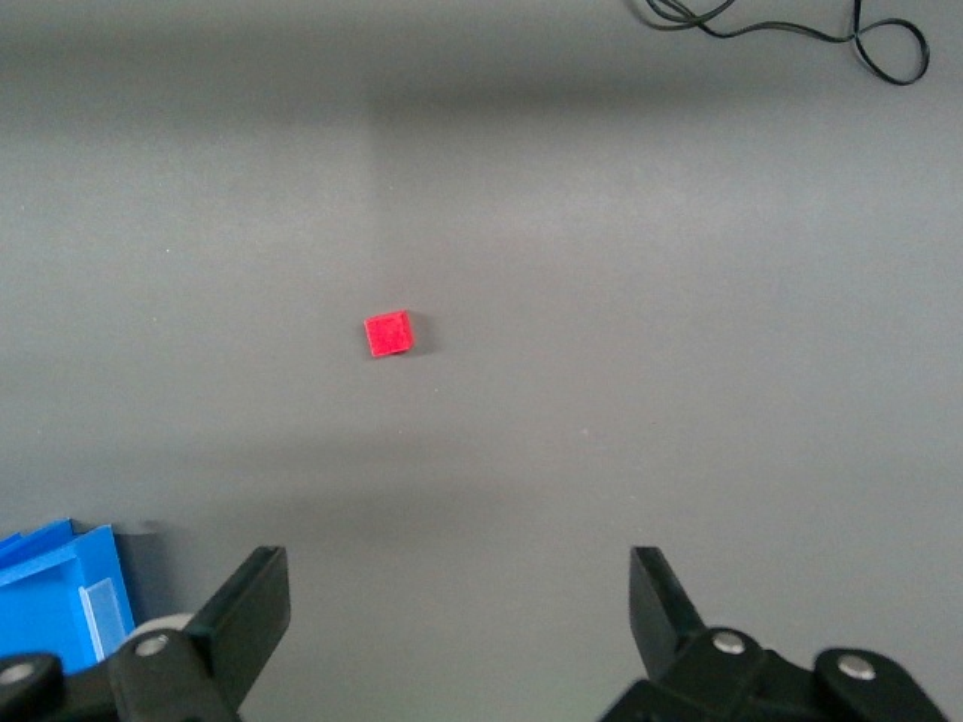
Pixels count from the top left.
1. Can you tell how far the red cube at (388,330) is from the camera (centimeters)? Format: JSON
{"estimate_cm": 54.9}
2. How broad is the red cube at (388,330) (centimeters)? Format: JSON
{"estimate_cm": 4.1}
